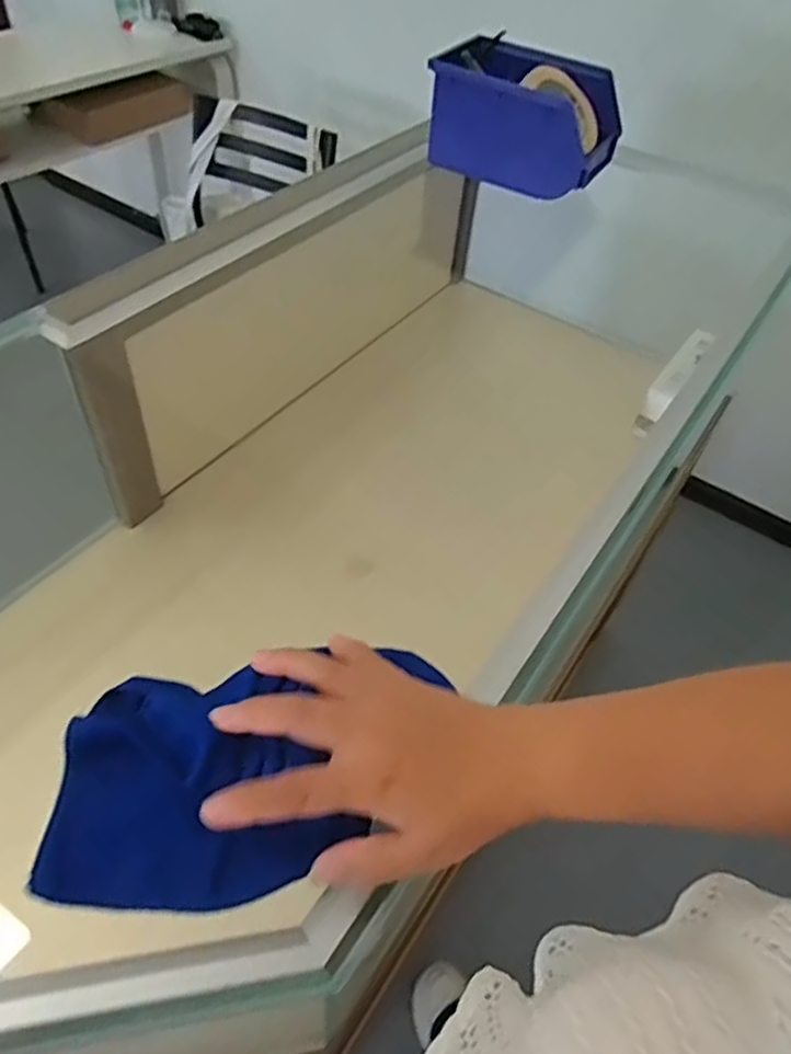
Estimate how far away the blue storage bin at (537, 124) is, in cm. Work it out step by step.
Endpoints: (429, 123), (621, 123)
Real size ≈ 23.6 cm
Size in pixels = 621 - 429 = 192 px
Focal length ≈ 700 px
Depth = focal length × real size / size in pixels = 700 × 23.6 / 192 = 86.0 cm
